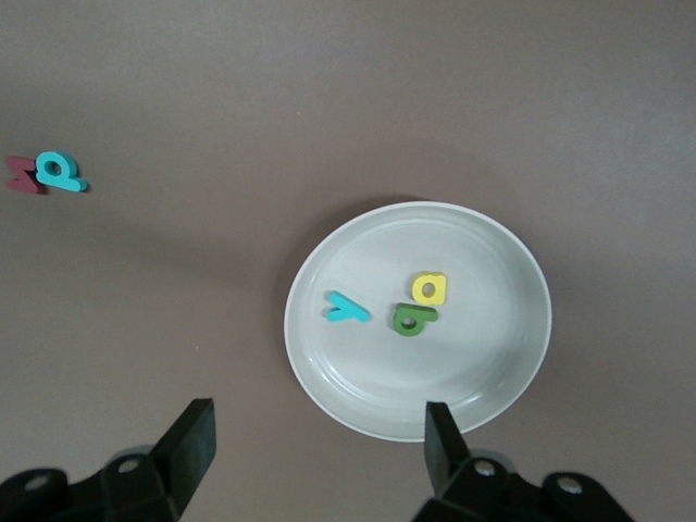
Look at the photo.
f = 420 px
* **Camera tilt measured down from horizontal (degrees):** 72
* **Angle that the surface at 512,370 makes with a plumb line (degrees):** 49
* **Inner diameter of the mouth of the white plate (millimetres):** 190
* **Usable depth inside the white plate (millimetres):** 22
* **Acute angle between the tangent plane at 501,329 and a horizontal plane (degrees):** 16
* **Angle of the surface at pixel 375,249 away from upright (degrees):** 83
